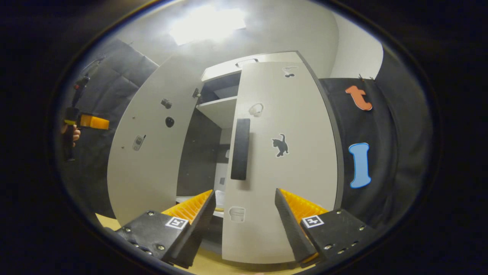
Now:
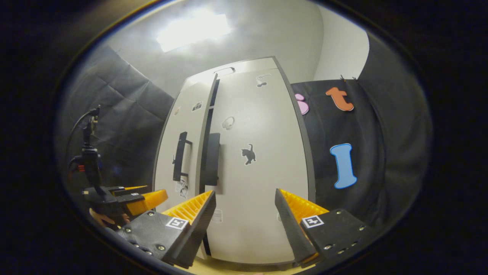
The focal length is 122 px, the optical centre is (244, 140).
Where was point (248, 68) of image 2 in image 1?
[272, 59]
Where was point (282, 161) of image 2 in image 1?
[314, 154]
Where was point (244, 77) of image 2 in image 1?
[270, 67]
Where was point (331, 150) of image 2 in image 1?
[350, 149]
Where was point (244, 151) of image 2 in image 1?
[275, 141]
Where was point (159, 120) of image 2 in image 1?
hidden
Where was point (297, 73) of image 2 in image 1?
[315, 70]
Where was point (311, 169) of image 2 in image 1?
[342, 163]
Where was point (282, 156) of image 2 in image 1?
[314, 148]
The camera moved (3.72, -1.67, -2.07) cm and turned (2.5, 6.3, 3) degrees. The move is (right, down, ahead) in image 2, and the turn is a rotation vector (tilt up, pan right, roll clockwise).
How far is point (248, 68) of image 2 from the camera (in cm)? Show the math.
Same point in image 1: (272, 59)
Lens distortion: too large to triangulate
Depth by eye ≈ 45.1 cm
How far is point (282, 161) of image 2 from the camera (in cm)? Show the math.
Same point in image 1: (314, 154)
Lens distortion: too large to triangulate
Depth by eye ≈ 25.2 cm
